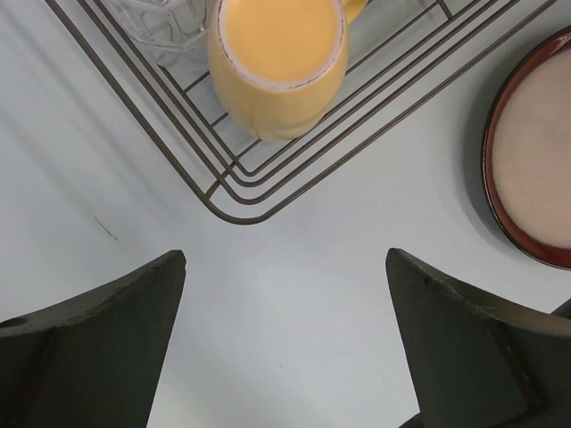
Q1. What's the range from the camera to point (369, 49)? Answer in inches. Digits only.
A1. 10.6

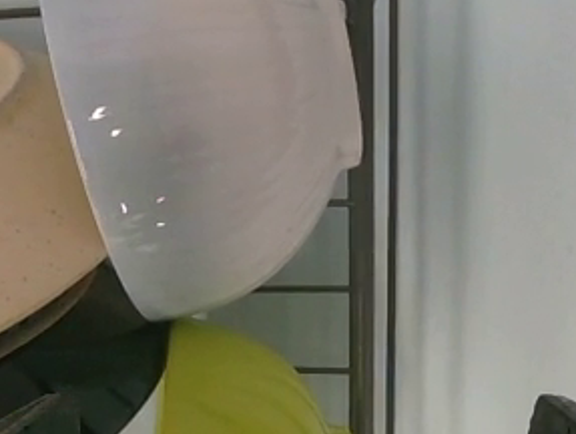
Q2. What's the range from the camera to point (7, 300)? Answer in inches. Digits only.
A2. 6.5

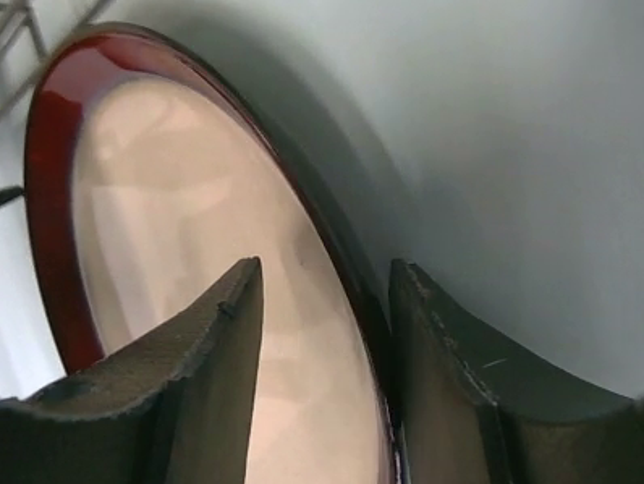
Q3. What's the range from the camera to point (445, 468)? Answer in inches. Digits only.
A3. 3.4

